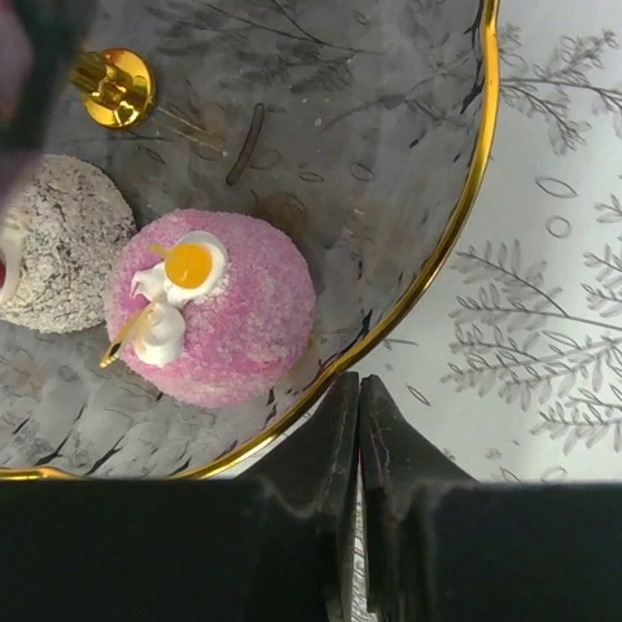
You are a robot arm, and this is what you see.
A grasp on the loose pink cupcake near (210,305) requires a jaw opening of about 53 mm.
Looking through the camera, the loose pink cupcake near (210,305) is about 134 mm away.
